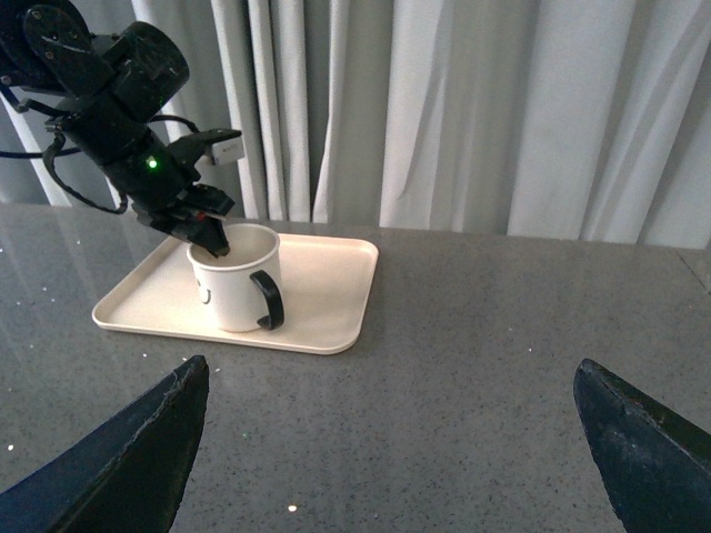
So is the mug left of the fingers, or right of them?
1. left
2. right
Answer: 1
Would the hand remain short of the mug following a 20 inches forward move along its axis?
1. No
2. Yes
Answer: 1
